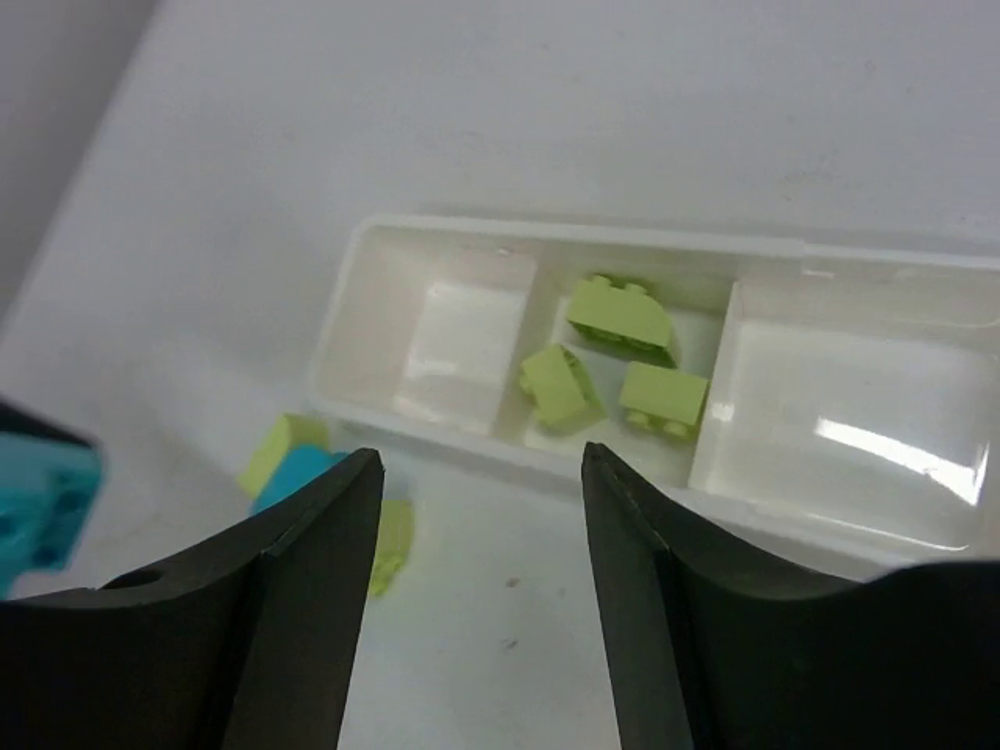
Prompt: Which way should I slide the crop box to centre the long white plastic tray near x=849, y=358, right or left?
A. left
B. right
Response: B

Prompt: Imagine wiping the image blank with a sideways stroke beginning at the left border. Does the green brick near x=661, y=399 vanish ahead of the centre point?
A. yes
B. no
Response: B

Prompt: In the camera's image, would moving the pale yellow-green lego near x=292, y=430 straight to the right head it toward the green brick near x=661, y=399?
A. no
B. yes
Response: B

